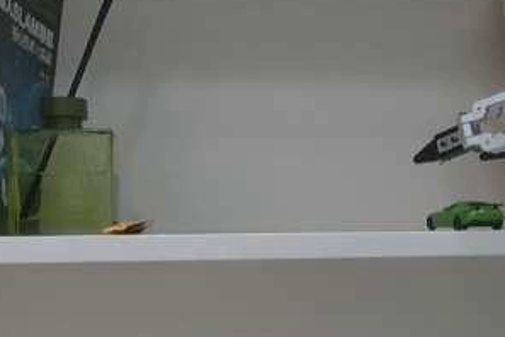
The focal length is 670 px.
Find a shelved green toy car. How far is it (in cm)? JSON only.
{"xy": [465, 215], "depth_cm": 55.5}
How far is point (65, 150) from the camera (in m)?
0.564
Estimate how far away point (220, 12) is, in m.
0.695
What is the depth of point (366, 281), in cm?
72.3
